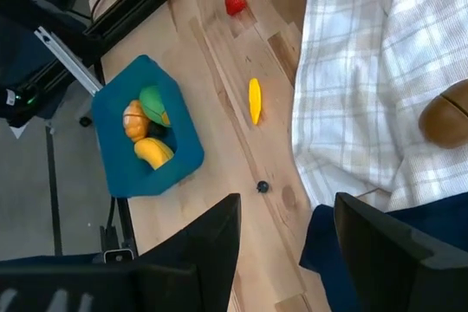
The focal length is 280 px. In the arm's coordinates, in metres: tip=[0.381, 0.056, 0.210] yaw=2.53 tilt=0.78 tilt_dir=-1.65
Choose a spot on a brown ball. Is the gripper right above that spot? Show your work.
Brown ball: pixel (462, 113)
Going straight down, the gripper lands at: (367, 227)
Error right in the picture ≈ 0.091 m
Error up in the picture ≈ 0.087 m
Picture right, in the arm's axes = (cos(yaw), sin(yaw)) = (cos(2.53), sin(2.53)) = (-0.819, 0.574)
Picture up, in the arm's axes = (-sin(yaw), cos(yaw)) = (-0.574, -0.819)
Move = error right × picture right + error up × picture up = 0.091 × (-0.819, 0.574) + 0.087 × (-0.574, -0.819) = (-0.124, -0.019) m
Target = tip + move = (0.381, 0.056) + (-0.124, -0.019) = (0.257, 0.037) m
Distance to move = √((-0.124)² + (-0.019)²) = 0.125 m
Lined up (within 0.02 m)? 0.125 ≥ 0.02, so no
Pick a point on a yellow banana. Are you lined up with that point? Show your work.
Yellow banana: pixel (152, 151)
Going straight down, the gripper lands at: (367, 227)
Error right in the picture ≈ -0.279 m
Error up in the picture ≈ 0.110 m
Picture right, in the arm's axes = (cos(yaw), sin(yaw)) = (cos(2.53), sin(2.53)) = (-0.819, 0.574)
Picture up, in the arm's axes = (-sin(yaw), cos(yaw)) = (-0.574, -0.819)
Move = error right × picture right + error up × picture up = -0.279 × (-0.819, 0.574) + 0.110 × (-0.574, -0.819) = (0.165, -0.250) m
Target = tip + move = (0.381, 0.056) + (0.165, -0.250) = (0.546, -0.194) m
Distance to move = √(0.165² + (-0.250)²) = 0.300 m
Lined up (within 0.02 m)? 0.300 ≥ 0.02, so no
